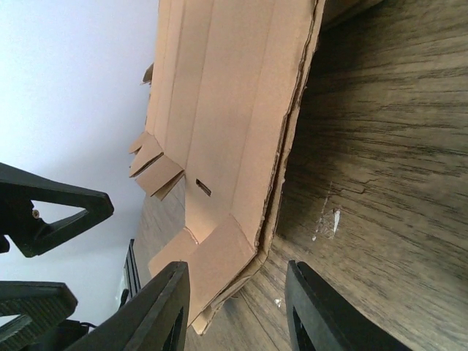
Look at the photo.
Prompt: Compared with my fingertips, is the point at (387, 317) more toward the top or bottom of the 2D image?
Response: The point at (387, 317) is nearer the bottom of the 2D image than the fingertips.

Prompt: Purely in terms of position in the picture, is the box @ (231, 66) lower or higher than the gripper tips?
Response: In the picture, the box @ (231, 66) appears higher than the gripper tips.

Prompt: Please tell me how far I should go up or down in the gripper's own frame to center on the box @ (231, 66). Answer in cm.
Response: It's 5.7 centimeters up in the gripper's frame.

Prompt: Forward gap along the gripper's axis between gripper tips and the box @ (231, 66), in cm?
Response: 12.8 centimeters in the pointing direction.

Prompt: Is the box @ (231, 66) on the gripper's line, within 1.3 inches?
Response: nope

